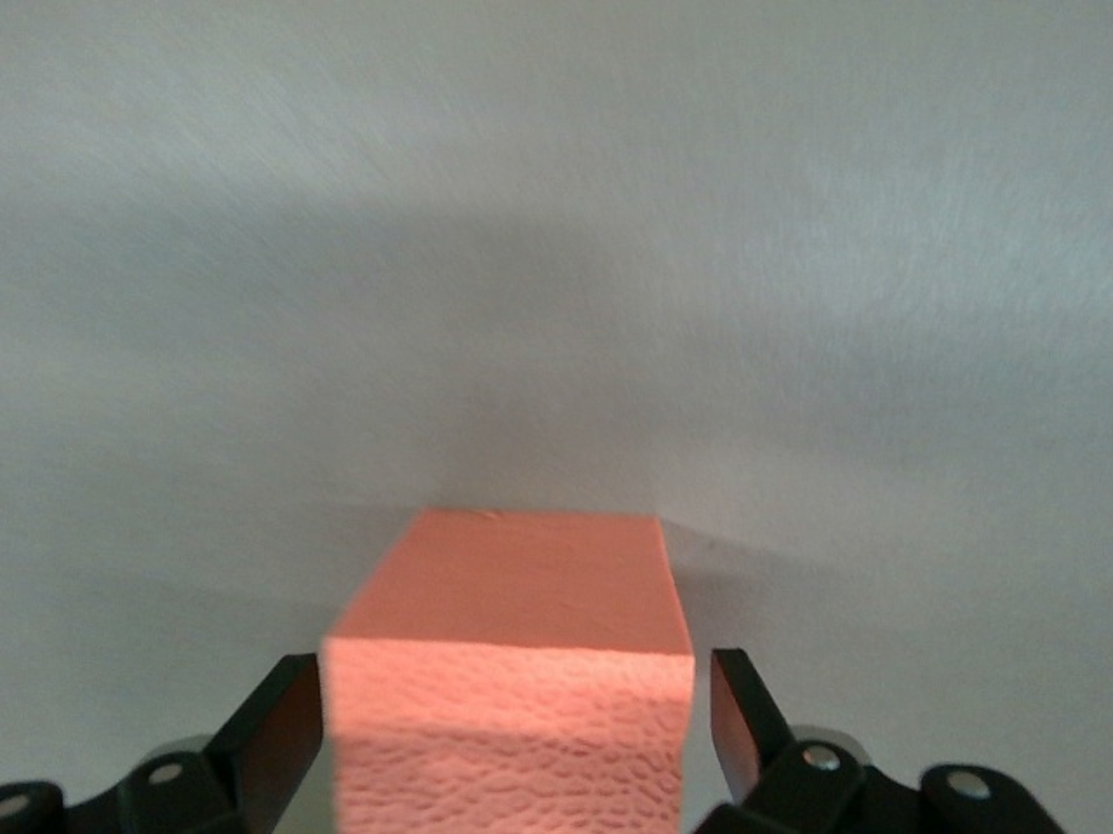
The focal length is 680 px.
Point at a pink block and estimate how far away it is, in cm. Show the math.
Location: (508, 664)
Edge pixels: (326, 672), (693, 672)
Size in pixels = 693 − 326 = 367 px
True size ≈ 5.8 cm
Depth = focal length × true size ÷ size in pixels = 680 × 5.8 ÷ 367 = 10.7 cm
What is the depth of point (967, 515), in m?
0.160
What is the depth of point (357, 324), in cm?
15.6
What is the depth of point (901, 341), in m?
0.151
